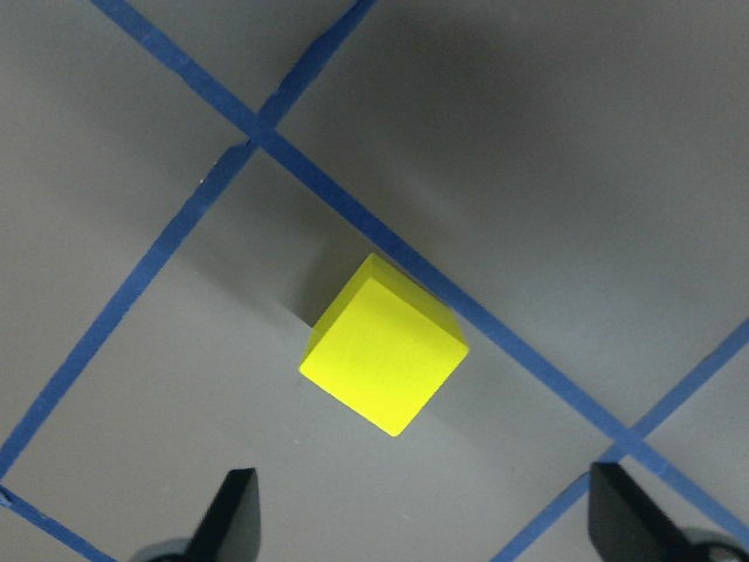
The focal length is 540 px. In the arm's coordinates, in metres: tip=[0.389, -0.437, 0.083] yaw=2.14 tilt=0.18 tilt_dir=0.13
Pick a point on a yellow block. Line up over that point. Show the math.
Yellow block: pixel (386, 344)
Spot straight below the gripper: (419, 408)
Gap right in the picture ≈ -0.012 m
Gap up in the picture ≈ 0.026 m
Picture right, in the arm's axes = (cos(yaw), sin(yaw)) = (cos(2.14), sin(2.14)) = (-0.539, 0.842)
Picture up, in the arm's axes = (-sin(yaw), cos(yaw)) = (-0.842, -0.539)
Move = gap right · picture right + gap up · picture up = -0.012 · (-0.539, 0.842) + 0.026 · (-0.842, -0.539) = (-0.015, -0.024) m
Goal = tip + move = (0.389, -0.437) + (-0.015, -0.024) = (0.374, -0.461) m
Length of the move = √((-0.015)² + (-0.024)²) = 0.028 m
Lined up already (within 0.02 m)? 0.028 ≥ 0.02, so no
